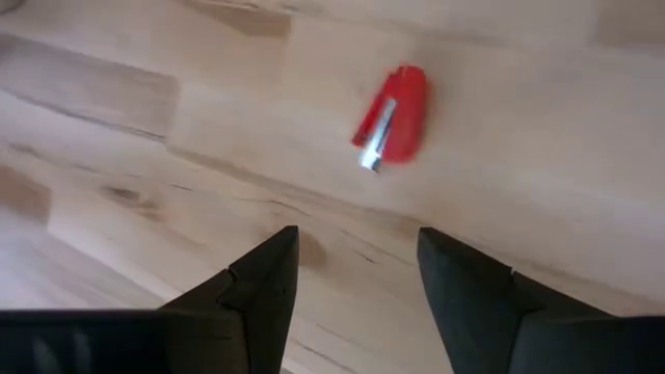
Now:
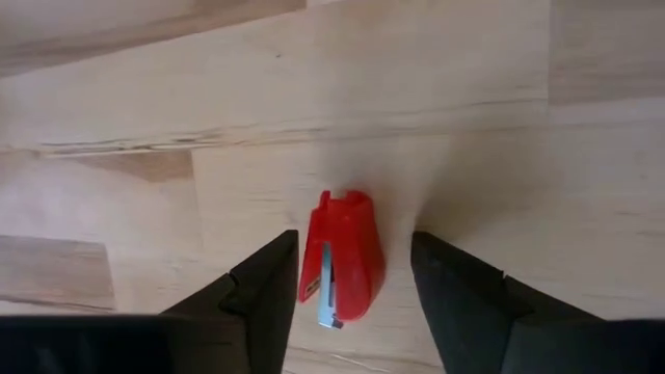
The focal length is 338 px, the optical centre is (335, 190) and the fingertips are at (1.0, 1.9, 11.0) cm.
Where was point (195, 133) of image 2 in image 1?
[301, 4]
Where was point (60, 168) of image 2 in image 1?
[163, 6]
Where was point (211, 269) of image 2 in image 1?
[274, 118]
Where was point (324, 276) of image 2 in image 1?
[380, 126]
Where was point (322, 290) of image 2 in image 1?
[374, 138]
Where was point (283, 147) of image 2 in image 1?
[373, 30]
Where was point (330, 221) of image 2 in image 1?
[401, 85]
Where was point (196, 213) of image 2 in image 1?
[278, 68]
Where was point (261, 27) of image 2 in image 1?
out of view
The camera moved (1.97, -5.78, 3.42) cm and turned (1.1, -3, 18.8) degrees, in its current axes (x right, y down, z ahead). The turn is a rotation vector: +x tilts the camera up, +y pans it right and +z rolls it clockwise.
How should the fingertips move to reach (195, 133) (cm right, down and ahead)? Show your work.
Same point in image 1: (301, 4)
Lens distortion: small
With the camera's turn undone = (301, 4) rotated by (-1.1, 3, -18.8) degrees = (263, 31)
Parallax in y = 31 − 133 = -102 px
Pixels from centre = 31 − 190 = -159 px
Depth = (focal length × move down − pixels from centre × move ahead) ÷ parallax = (338 × (-5.78) − (-159) × 3.42) ÷ (-102) = (-1953.64 − (-543.78)) ÷ (-102) = -1409.86 ÷ (-102) = 13.8 cm
Right of the camera = (x − centre x) × depth ÷ focal length = (195 − 335) × 13.8 ÷ 338 = -5.7 cm
Down from the camera = (y − centre y) × depth ÷ focal length = (133 − 190) × 13.8 ÷ 338 = -2.3 cm
Offset = (right, down, depth) − fingertips = (-5.7, -2.3, 13.8) − (1.0, 1.9, 11.0) = (-6.7, -4.2, 2.8) cm
Would closing now pinch that exact spot? no
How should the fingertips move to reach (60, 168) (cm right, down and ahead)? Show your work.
Same point in image 1: (163, 6)
Lens distortion: small
With the camera's turn undone = (163, 6) rotated by (-1.1, 3, -18.8) degrees = (139, 79)
Parallax in y = 79 − 168 = -89 px
Pixels from centre = 79 − 190 = -111 px
Depth = (focal length × move down − pixels from centre × move ahead) ÷ parallax = (338 × (-5.78) − (-111) × 3.42) ÷ (-89) = (-1953.64 − (-379.62)) ÷ (-89) = -1574.02 ÷ (-89) = 17.7 cm
Right of the camera ≈ -14.6 cm
Down from the camera ≈ -1.1 cm
Offset = (right, down, depth) − fingertips = (-14.6, -1.1, 17.7) − (1.0, 1.9, 11.0) = (-15.6, -3.0, 6.7) cm
Would closing now pinch that exact spot? no
